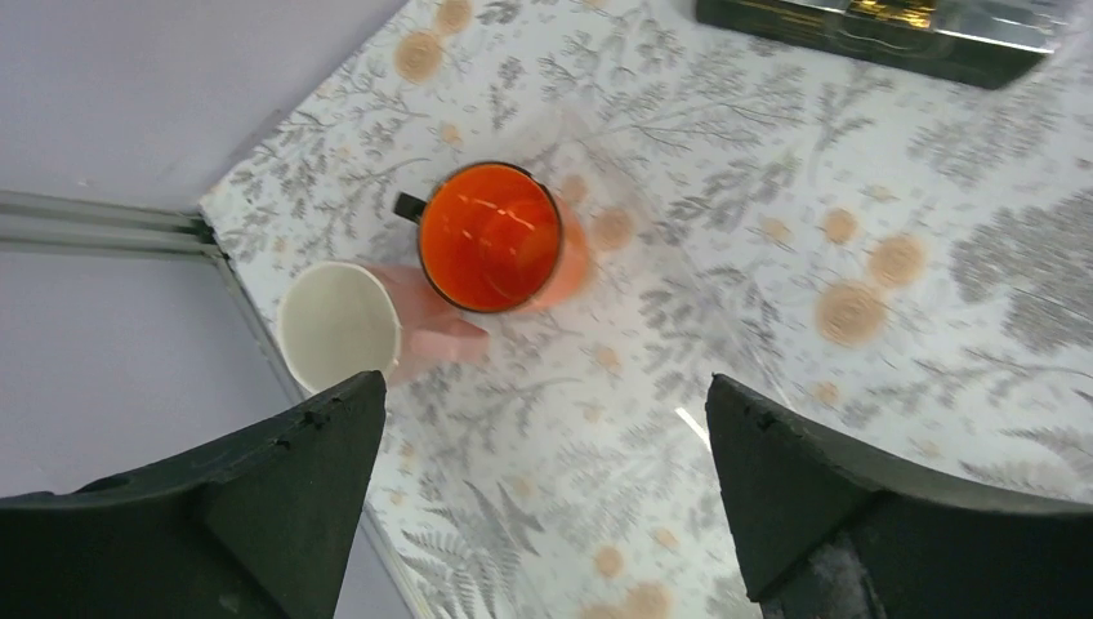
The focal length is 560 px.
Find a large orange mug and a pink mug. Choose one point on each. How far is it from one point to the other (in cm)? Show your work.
Large orange mug: pixel (503, 245), depth ~ 36.3 cm
Pink mug: pixel (366, 319), depth ~ 31.6 cm
Gap across the image ~ 8.8 cm
Depth gap = 36.3 - 31.6 = 4.7 cm
Distance = sqrt(gap across the image**2 + depth gap**2) = sqrt(8.8**2 + 4.7**2) = 10.0 cm
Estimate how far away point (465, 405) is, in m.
0.421
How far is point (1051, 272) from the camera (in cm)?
31.5
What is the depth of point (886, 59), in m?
0.326
